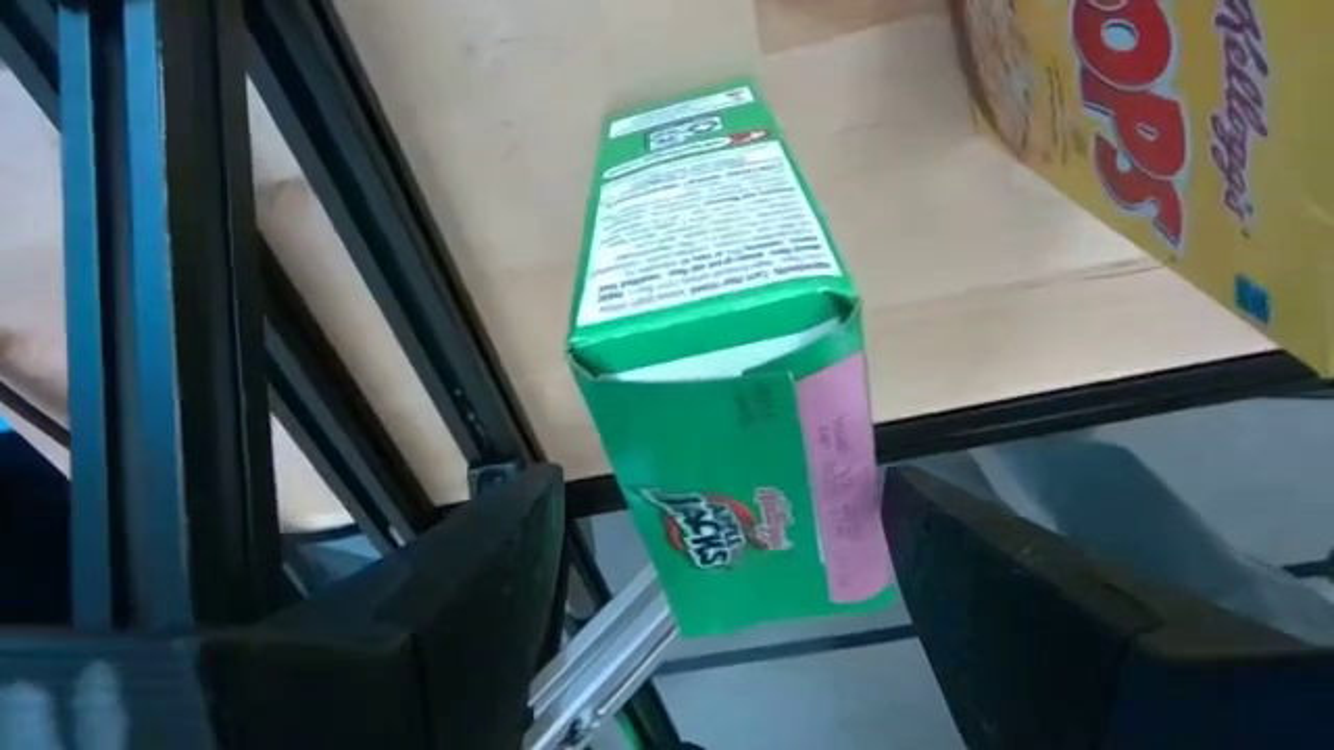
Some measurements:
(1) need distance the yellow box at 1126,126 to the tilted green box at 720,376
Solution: About 9.4cm, straight-line.
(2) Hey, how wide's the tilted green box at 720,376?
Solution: Probably around 4.1cm.
